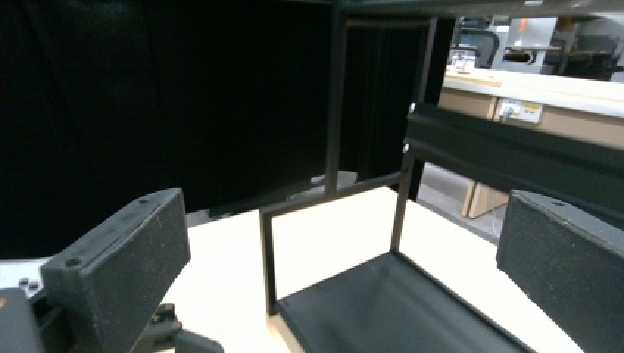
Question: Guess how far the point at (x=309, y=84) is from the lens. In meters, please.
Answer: About 1.530 meters.

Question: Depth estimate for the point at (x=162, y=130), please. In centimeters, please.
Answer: About 126.4 centimeters.

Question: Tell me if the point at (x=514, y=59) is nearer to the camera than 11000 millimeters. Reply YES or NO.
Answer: YES.

